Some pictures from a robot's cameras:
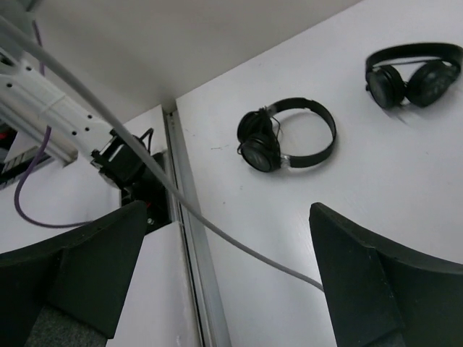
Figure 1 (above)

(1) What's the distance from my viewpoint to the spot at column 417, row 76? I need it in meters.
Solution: Around 0.428 meters
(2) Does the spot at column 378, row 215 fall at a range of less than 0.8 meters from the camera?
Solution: Yes
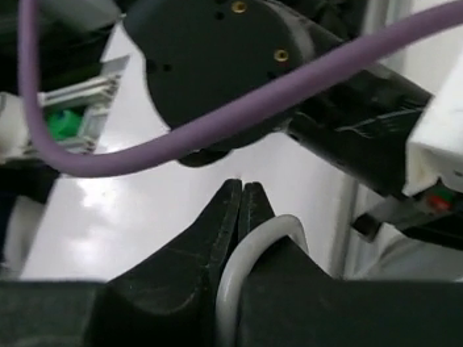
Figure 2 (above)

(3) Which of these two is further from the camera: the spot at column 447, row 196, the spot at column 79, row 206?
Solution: The spot at column 79, row 206
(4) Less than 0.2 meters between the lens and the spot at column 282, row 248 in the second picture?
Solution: Yes
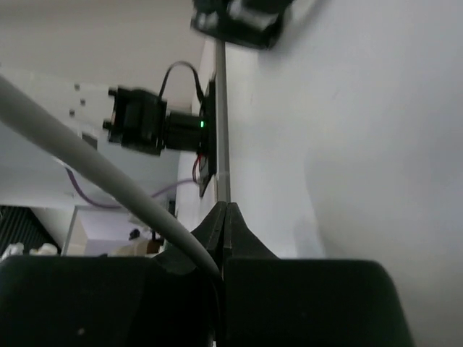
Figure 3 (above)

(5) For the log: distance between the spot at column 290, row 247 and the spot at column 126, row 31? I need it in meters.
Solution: Around 0.629 meters
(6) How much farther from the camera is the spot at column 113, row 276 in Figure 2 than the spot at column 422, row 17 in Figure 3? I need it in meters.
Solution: 0.613 meters
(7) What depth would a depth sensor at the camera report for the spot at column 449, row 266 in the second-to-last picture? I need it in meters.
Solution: Around 0.325 meters
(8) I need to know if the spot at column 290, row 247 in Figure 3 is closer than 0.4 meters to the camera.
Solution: Yes
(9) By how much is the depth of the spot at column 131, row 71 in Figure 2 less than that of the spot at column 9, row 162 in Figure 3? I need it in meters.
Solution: 1.439 meters
